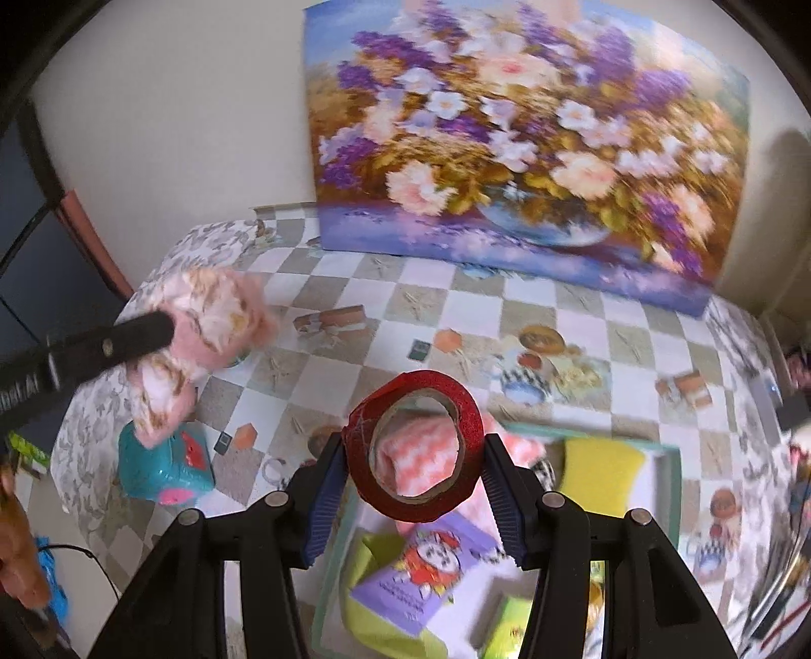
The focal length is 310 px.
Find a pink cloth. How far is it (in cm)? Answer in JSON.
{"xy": [418, 456], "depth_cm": 20.4}
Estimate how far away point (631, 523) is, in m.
0.059
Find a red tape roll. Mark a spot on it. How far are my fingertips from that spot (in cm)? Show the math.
Where the fingertips would meet: pixel (413, 442), depth ≈ 12.9 cm
Red tape roll: pixel (446, 495), depth ≈ 10.7 cm
Forward = object depth − fingertip depth = 10.7 − 12.9 = -2.2 cm
Right of the fingertips ≈ 1.2 cm
Down from the fingertips ≈ 1.5 cm
Distance = √(forward² + right² + down²) = √((-2.2)² + 1.2² + 1.5²) = 2.9 cm
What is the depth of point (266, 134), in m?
0.407
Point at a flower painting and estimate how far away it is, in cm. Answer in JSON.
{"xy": [570, 140], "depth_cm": 25.4}
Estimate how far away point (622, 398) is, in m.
0.276
